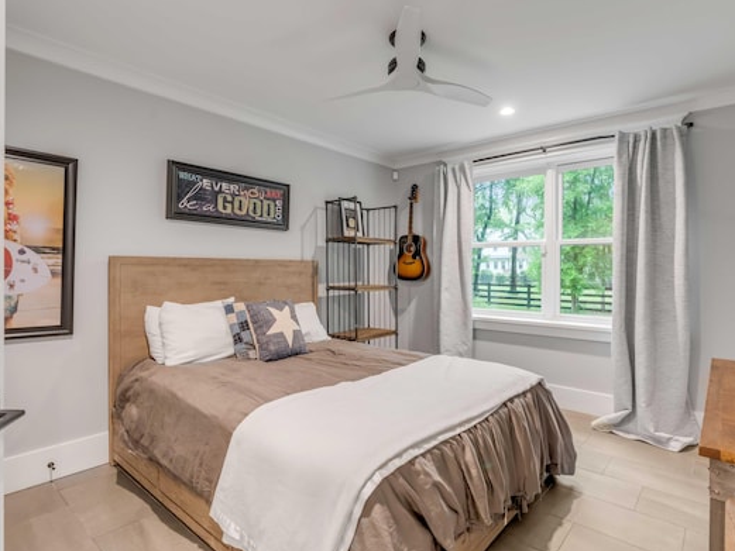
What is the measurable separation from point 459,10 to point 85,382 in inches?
114

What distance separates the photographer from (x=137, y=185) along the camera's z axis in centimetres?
263

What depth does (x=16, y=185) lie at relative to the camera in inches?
85.3

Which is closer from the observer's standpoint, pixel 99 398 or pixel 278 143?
pixel 99 398

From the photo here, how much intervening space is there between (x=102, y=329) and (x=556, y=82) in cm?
327

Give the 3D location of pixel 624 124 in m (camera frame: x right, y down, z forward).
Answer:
(1.99, -1.17, 3.05)

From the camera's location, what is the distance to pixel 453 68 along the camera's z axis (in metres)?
2.45

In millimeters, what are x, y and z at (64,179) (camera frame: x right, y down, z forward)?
(-1701, -541, 2313)

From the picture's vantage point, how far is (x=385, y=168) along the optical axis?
4.49 metres

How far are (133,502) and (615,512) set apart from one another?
2.45 m

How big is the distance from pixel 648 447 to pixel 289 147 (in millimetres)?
3585

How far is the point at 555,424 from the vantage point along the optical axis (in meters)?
2.10

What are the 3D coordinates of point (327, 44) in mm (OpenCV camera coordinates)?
(-213, -1266, 2199)

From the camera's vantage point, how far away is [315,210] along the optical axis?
3.75m

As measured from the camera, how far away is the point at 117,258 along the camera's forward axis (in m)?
2.52

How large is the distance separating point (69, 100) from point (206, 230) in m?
1.07

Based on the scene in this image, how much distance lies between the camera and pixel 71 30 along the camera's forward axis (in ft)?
7.02

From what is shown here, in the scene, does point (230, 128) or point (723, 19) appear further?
point (230, 128)

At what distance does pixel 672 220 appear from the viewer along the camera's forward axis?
9.27 ft

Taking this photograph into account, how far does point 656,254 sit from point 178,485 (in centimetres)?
335

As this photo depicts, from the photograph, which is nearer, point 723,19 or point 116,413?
point 723,19

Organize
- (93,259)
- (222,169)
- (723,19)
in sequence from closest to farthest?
(723,19) → (93,259) → (222,169)

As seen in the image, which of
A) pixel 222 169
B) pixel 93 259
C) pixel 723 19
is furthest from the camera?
pixel 222 169
